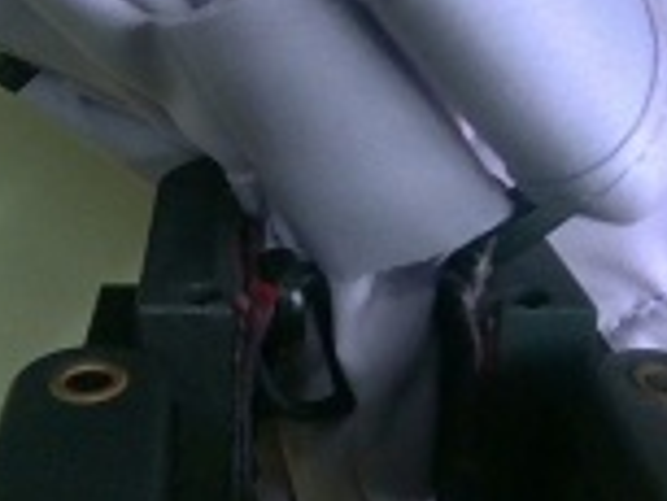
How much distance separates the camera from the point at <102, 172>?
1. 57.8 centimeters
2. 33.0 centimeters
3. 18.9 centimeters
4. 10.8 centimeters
3.
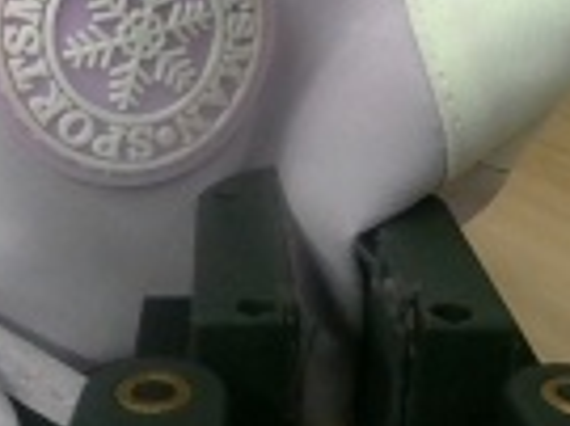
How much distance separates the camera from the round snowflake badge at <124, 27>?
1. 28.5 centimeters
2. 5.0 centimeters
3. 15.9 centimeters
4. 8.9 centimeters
4.
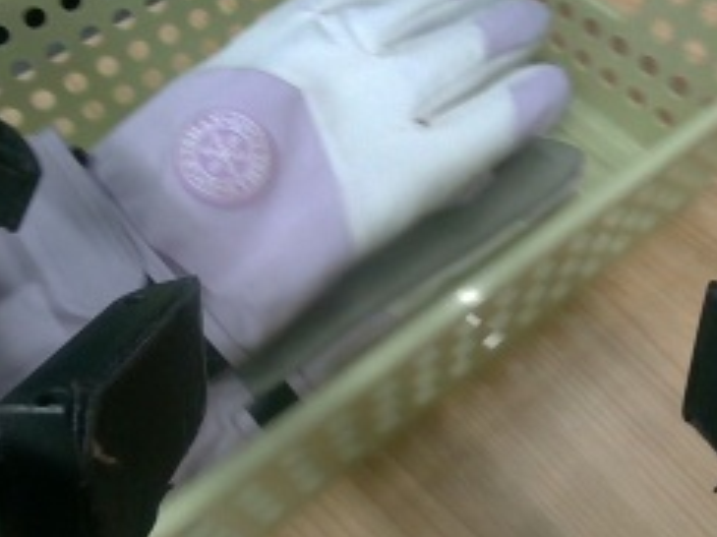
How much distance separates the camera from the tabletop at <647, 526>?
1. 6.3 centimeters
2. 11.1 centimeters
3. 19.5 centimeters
3.
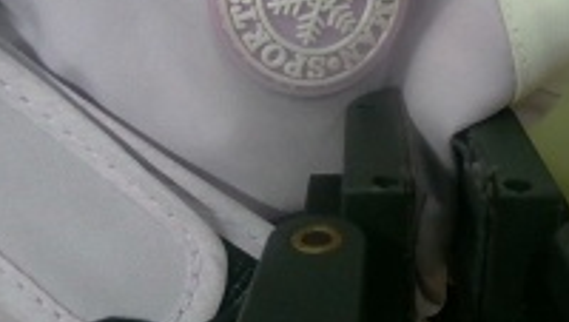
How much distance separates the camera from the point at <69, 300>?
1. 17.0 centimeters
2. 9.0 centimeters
2.
